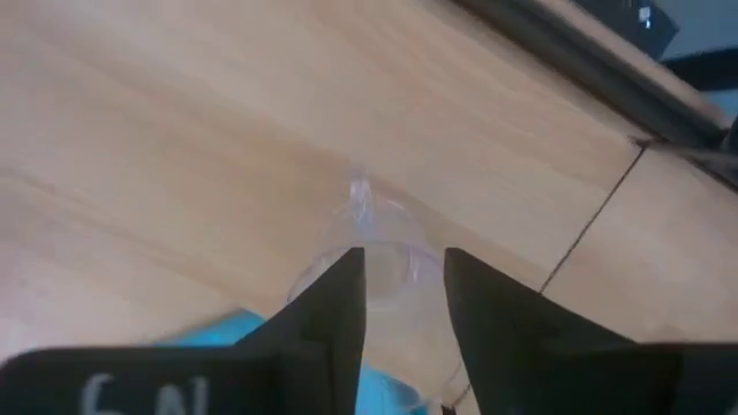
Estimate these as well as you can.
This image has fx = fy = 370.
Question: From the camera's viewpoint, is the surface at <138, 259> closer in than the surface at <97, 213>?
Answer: No.

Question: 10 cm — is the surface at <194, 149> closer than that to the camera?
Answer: No.

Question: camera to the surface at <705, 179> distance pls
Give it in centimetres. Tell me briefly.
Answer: Roughly 25.5 cm from the viewpoint.

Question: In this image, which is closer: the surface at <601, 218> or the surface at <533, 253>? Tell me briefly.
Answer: Looks like the surface at <533, 253>.

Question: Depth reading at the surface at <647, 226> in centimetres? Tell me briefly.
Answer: Roughly 26.3 cm.

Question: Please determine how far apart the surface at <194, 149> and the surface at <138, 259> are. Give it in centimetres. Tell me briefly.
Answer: approx 11.9 cm

